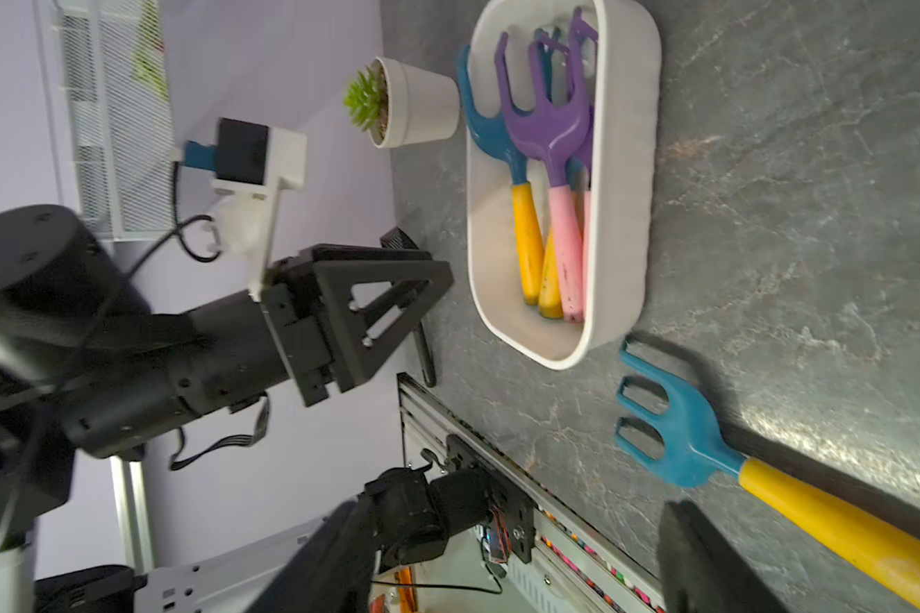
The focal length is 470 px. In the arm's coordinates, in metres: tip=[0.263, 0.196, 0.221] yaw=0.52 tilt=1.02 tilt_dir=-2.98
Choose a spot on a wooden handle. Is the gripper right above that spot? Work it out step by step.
Wooden handle: at (918, 570)
Going straight down, the gripper lands at: (914, 345)
Offset right in the picture ~ 0.018 m
Offset up in the picture ~ -0.085 m
Picture right, in the arm's axes = (cos(yaw), sin(yaw)) = (cos(0.52), sin(0.52)) = (0.868, 0.497)
Picture up, in the arm's axes = (-sin(yaw), cos(yaw)) = (-0.497, 0.868)
Move = offset right * picture right + offset up * picture up = 0.018 * (0.868, 0.497) + (-0.085) * (-0.497, 0.868) = (0.058, -0.065) m
Target = tip + move = (0.263, 0.196) + (0.058, -0.065) = (0.321, 0.131) m
Length of the move = sqrt(0.058**2 + (-0.065)**2) = 0.087 m
Lined up (within 0.02 m)? 0.087 >= 0.02, so no
